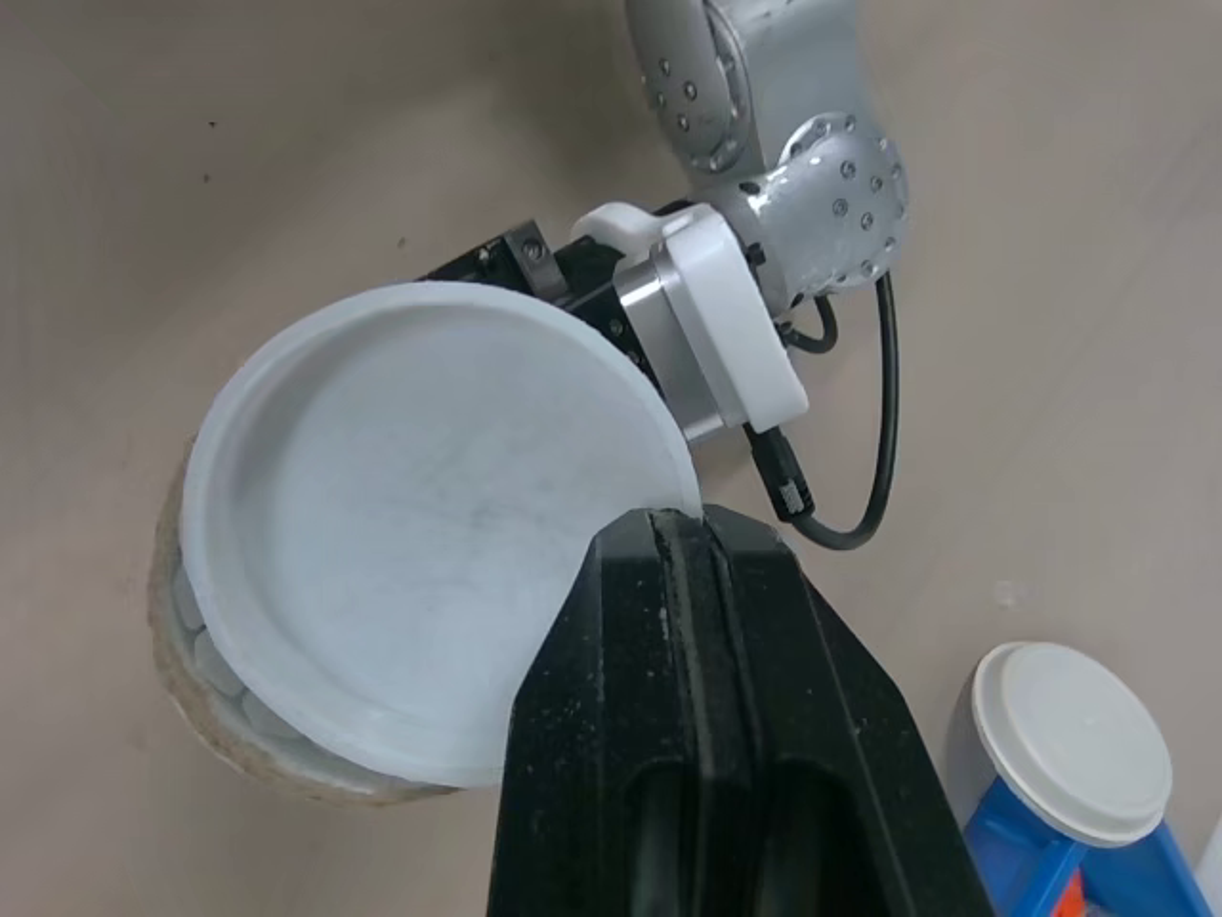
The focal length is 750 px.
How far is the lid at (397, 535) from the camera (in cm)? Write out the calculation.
Physical size ≈ 6.2 cm
Opposite edges: (269, 706), (565, 314)
Apparent size = √((565 − 269)² + (706 − 314)²) = 491 px
Distance from the camera = focal length × physical size / apparent size = 750 × 6.2 / 491 = 9.5 cm
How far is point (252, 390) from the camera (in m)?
0.09
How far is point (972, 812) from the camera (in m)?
0.40
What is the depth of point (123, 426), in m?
0.21
